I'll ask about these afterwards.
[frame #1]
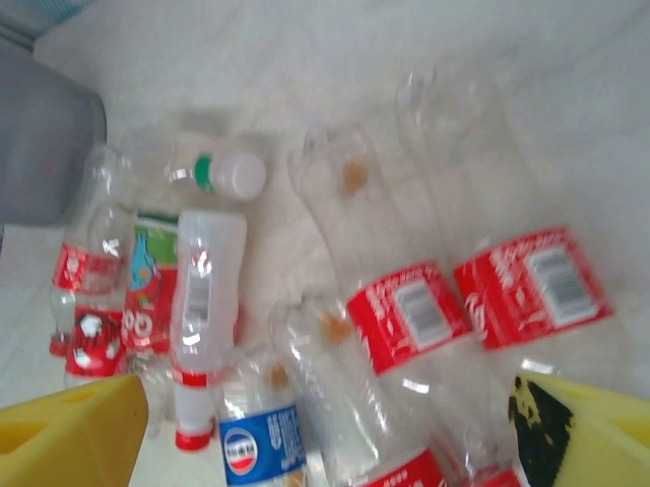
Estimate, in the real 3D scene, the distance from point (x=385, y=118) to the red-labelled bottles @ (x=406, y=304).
15.6 cm
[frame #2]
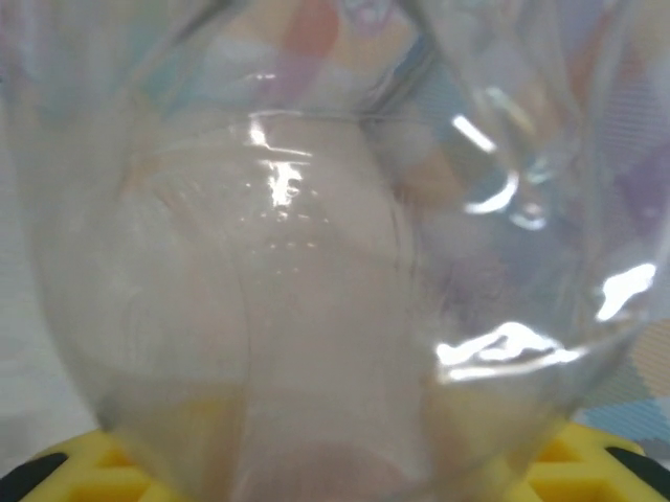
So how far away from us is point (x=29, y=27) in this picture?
35.3 cm
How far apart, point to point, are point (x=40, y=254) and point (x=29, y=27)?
20.0 cm
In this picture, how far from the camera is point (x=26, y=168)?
34.7 cm
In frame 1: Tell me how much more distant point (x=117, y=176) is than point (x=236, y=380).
13.4 cm
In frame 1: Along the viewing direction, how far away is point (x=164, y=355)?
34.8 cm
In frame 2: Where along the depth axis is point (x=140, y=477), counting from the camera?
5.8 cm
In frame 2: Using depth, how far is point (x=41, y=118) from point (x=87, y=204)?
9.4 cm
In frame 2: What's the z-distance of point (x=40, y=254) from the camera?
32.8 cm
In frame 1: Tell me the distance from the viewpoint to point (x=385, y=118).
30.1 cm
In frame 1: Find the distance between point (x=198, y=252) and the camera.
31.0 cm
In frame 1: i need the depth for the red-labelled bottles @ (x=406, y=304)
21.1 cm
